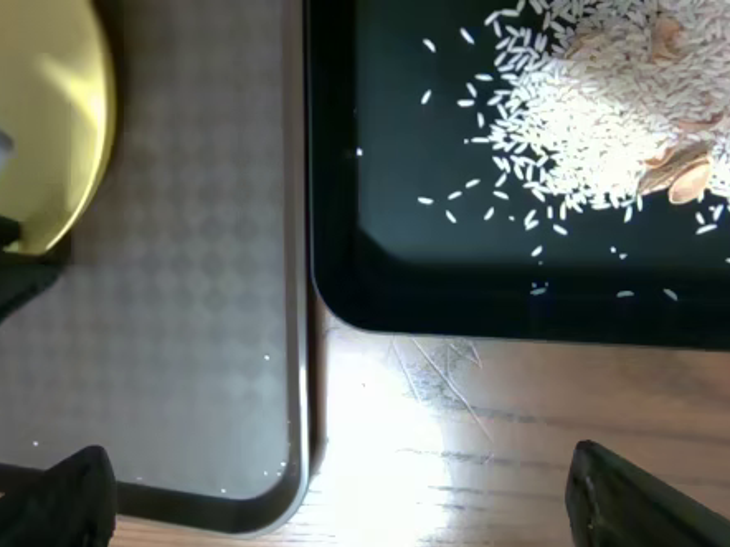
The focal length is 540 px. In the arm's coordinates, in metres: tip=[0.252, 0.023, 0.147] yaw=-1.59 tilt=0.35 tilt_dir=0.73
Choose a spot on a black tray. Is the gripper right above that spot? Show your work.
Black tray: at (413, 273)
Spot straight below the gripper: (406, 331)
Gap right in the picture ≈ -0.001 m
Gap up in the picture ≈ 0.018 m
Picture right, in the arm's axes = (cos(yaw), sin(yaw)) = (cos(-1.59), sin(-1.59)) = (-0.019, -1.000)
Picture up, in the arm's axes = (-sin(yaw), cos(yaw)) = (1.000, -0.019)
Move = gap right * picture right + gap up * picture up = -0.001 * (-0.019, -1.000) + 0.018 * (1.000, -0.019) = (0.018, 0.001) m
Target = tip + move = (0.252, 0.023) + (0.018, 0.001) = (0.270, 0.024) m
Distance to move = sqrt(0.018^2 + 0.001^2) = 0.018 m
Lined up (within 0.02 m)? 0.018 < 0.02, so yes
